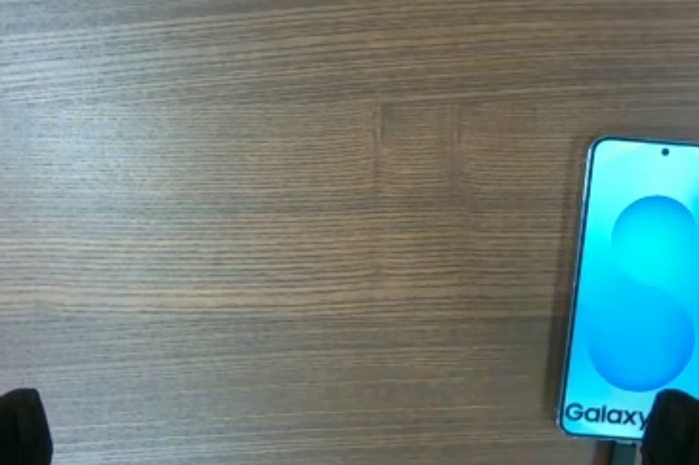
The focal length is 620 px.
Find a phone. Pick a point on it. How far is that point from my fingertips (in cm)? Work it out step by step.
Where the fingertips would meet: at (347, 423), depth ≈ 9.5 cm
Phone: at (659, 183), depth ≈ 28.6 cm
Forward = object depth - fingertip depth = 28.6 - 9.5 = 19.1 cm
Right of the fingertips ≈ 14.3 cm
Down from the fingertips ≈ -4.3 cm
Total distance = √(forward² + right² + down²) = √(19.1² + 14.3² + (-4.3)²) = 24.2 cm
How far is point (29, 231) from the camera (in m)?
0.295
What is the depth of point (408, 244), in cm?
29.7
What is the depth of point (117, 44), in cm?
28.7
